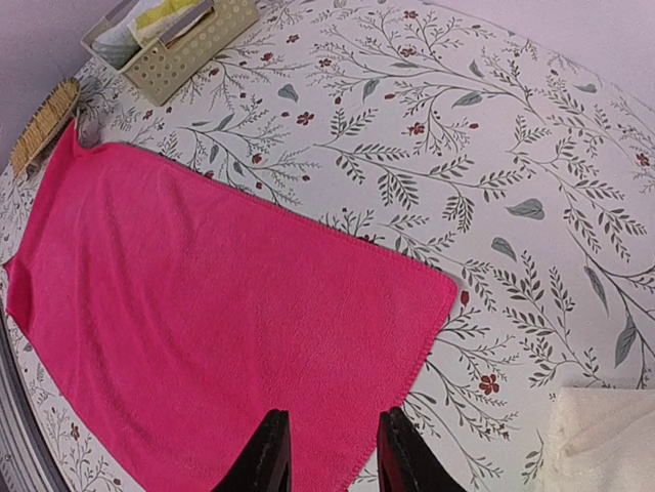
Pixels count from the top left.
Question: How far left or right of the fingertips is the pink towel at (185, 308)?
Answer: 125 mm left.

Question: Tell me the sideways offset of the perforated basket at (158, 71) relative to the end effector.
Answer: 208 mm left.

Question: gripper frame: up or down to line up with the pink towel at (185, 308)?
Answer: Down.

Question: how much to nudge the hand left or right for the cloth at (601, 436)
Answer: 157 mm right.

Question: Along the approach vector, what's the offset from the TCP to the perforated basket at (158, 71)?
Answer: 350 mm.

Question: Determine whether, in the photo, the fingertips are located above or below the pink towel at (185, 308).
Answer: Below.

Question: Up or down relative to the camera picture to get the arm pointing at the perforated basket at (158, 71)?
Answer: Up.

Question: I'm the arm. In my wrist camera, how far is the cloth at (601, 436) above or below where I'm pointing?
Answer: 72 mm down.

